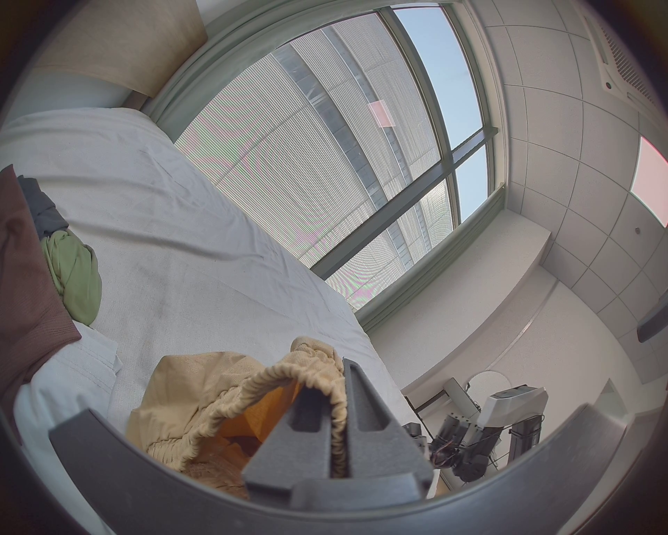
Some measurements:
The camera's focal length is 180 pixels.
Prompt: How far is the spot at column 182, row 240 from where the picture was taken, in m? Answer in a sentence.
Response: The camera sees the spot at column 182, row 240 at a depth of 0.354 m.

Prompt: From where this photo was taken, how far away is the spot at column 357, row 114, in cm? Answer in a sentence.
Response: Looking through the camera, the spot at column 357, row 114 is about 98.4 cm away.

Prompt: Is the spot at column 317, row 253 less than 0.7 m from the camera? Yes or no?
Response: No.

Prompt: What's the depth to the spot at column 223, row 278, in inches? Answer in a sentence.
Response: The distance between the lens and the spot at column 223, row 278 is 16.4 in.

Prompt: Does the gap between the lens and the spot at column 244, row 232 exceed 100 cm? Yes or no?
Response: No.

